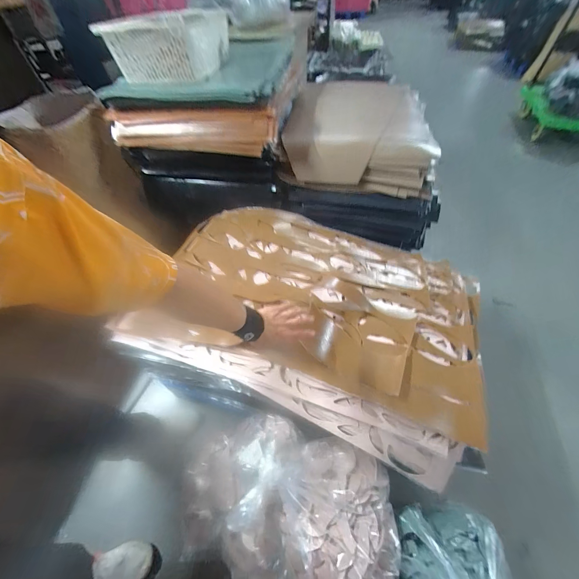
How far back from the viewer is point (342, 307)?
2.506 feet

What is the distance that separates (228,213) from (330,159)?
0.478 m

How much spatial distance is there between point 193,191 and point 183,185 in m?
0.047

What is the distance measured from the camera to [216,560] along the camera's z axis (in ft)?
2.267

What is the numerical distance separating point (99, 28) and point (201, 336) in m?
1.033

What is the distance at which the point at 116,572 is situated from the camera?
0.661m

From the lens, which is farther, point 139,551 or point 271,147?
point 271,147

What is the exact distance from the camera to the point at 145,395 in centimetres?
92.1

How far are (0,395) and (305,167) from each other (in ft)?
4.323

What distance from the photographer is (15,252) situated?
0.575ft

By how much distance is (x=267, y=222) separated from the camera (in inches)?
39.39

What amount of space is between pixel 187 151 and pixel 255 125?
30.4 centimetres

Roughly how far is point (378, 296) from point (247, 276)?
1.340 ft

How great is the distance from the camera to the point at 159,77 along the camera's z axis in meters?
0.920

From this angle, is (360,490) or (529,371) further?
(529,371)

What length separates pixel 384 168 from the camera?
3.309 feet

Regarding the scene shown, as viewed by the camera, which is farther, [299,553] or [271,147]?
[271,147]

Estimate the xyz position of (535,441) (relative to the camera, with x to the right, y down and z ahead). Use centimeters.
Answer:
(88.1, 54.3, 95.8)

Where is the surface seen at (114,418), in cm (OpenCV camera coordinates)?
(-56.8, 42.0, 87.0)

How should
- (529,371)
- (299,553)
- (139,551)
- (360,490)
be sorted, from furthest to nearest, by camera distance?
1. (529,371)
2. (139,551)
3. (360,490)
4. (299,553)

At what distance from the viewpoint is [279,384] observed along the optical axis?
0.638 meters

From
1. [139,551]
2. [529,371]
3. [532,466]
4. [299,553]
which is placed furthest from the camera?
[529,371]

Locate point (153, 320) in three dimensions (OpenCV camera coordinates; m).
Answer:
(-0.361, 0.083, 0.711)
